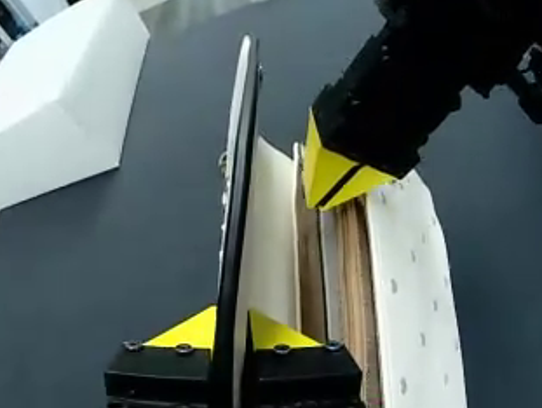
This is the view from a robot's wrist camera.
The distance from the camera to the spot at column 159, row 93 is 0.570 m.
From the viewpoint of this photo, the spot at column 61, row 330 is 0.376 m away.
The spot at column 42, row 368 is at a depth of 0.352 m.
